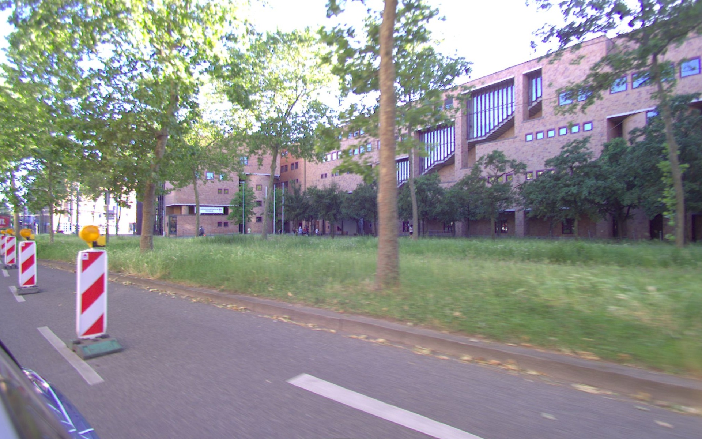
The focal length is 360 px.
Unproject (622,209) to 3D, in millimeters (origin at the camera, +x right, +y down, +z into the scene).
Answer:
(23953, -711, 31589)

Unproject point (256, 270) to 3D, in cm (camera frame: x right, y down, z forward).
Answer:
(-191, 110, 782)

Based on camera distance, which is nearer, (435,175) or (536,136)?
(435,175)

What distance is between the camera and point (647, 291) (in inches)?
213

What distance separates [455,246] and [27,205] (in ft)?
78.8

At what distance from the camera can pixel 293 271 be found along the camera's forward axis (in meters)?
8.20

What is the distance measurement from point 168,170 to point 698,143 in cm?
2704

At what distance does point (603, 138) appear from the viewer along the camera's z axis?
3703cm

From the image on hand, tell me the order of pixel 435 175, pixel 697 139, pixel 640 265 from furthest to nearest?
pixel 435 175, pixel 697 139, pixel 640 265

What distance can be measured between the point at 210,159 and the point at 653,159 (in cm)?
3287

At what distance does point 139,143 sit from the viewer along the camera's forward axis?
1441 cm

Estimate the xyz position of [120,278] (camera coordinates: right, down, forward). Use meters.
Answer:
(-6.27, 1.62, 10.18)

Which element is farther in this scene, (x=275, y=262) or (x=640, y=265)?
(x=640, y=265)

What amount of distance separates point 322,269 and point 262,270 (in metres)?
1.43

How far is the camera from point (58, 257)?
596 inches

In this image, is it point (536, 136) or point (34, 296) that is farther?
point (536, 136)

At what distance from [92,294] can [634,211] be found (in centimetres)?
4324

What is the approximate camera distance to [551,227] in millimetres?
36151

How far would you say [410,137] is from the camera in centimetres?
705

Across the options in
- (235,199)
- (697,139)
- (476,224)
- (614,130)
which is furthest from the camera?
(235,199)

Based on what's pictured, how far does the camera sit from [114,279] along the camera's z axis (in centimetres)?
1034

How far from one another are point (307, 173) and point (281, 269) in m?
72.4

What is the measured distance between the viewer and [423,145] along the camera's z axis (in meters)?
7.18
